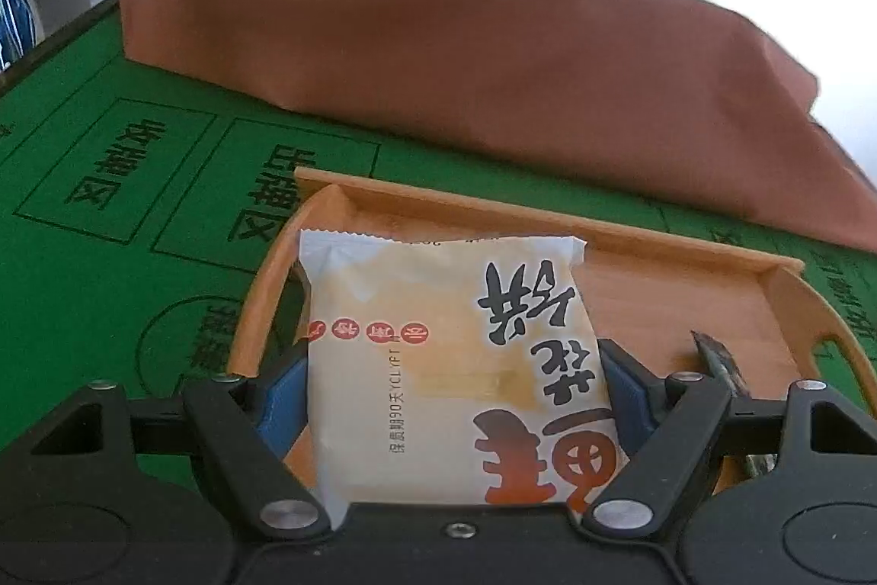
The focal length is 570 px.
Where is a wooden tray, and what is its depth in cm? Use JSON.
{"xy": [539, 220], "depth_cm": 35.7}
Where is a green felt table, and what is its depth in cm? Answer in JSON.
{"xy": [6, 265], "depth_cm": 25.7}
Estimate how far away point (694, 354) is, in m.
0.313
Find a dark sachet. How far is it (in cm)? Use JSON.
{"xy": [718, 361], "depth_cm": 29.0}
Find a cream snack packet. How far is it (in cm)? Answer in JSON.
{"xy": [448, 364], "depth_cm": 13.3}
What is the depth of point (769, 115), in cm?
49.3
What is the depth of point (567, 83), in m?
0.458
